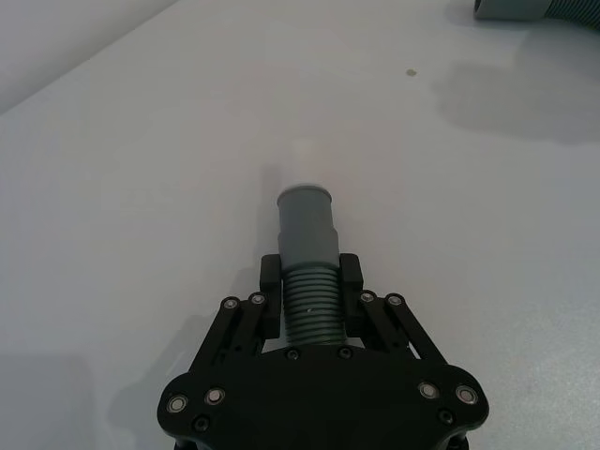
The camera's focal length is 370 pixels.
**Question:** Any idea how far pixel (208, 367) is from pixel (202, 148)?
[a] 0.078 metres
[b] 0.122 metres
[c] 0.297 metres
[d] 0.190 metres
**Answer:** b

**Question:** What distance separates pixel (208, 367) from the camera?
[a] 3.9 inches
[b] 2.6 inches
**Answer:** a

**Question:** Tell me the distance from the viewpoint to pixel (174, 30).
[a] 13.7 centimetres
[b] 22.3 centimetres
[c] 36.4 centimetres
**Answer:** b

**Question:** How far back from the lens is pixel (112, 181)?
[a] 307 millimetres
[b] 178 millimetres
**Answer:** b

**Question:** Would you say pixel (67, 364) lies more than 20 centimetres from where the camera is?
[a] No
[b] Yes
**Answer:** a

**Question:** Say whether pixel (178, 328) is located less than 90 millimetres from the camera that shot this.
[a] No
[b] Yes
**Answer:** a

